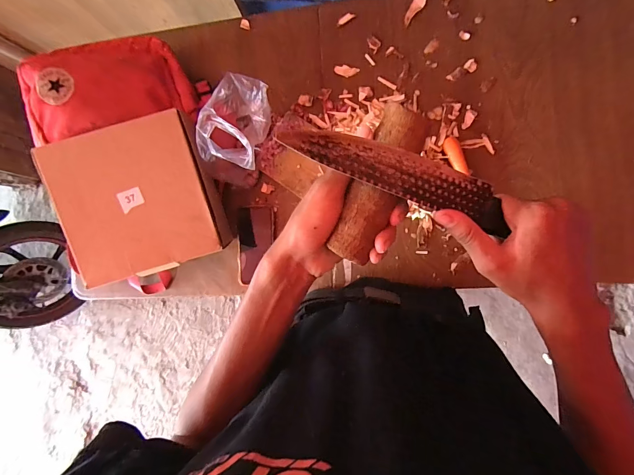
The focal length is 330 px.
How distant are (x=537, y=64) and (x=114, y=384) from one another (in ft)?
6.447

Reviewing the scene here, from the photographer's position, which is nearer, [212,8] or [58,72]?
[58,72]

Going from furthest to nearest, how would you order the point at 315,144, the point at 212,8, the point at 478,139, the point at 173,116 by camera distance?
1. the point at 212,8
2. the point at 478,139
3. the point at 173,116
4. the point at 315,144

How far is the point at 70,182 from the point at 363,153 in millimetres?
562

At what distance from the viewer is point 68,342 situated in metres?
1.606

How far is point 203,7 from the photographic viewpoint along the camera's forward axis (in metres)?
1.004

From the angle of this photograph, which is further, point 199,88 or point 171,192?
point 199,88

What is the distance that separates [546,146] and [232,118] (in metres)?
0.603

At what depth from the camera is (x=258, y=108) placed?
1.989 ft

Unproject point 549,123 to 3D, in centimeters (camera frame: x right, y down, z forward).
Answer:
(43.6, -21.5, 62.5)

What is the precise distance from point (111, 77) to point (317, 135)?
23.77 inches

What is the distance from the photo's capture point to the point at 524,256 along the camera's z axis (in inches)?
10.23

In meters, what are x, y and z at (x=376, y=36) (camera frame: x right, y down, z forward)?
(0.121, -0.409, 0.679)

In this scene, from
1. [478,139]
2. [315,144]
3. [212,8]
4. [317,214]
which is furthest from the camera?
[212,8]

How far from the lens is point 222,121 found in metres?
0.530

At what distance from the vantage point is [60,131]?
2.099 ft

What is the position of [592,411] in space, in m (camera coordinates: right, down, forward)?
(0.222, 0.140, 0.269)

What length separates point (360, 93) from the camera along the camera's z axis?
0.683 meters

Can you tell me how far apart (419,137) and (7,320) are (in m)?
1.747

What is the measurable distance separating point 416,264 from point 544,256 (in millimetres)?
408

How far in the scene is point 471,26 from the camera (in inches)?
25.39

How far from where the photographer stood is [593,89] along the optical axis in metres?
0.613

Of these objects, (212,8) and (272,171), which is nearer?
(272,171)
